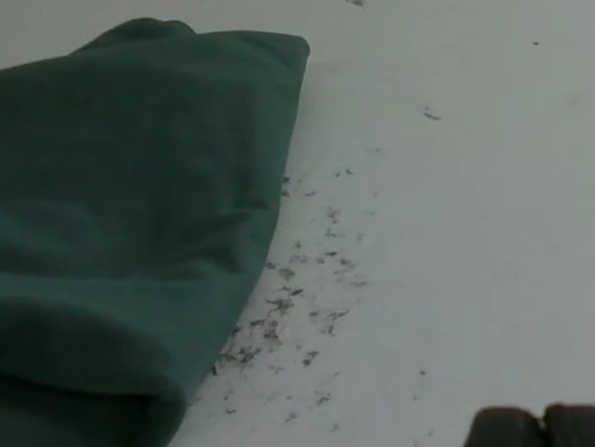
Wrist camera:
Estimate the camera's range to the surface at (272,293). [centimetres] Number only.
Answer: 40.6
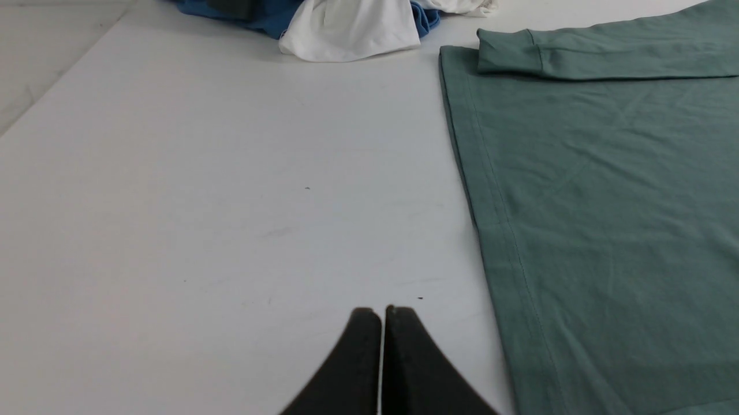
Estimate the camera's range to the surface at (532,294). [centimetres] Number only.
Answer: 28.6
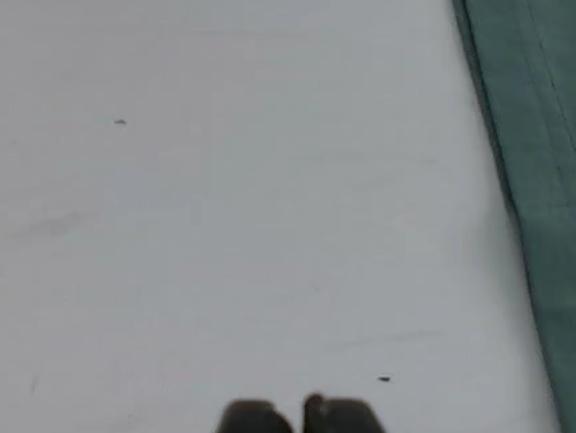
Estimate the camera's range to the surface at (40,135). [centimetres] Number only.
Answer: 35.9
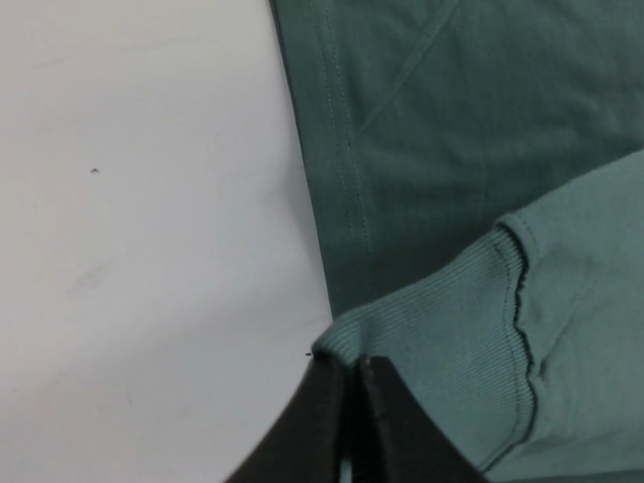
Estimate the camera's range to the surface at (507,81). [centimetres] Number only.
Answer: 27.8
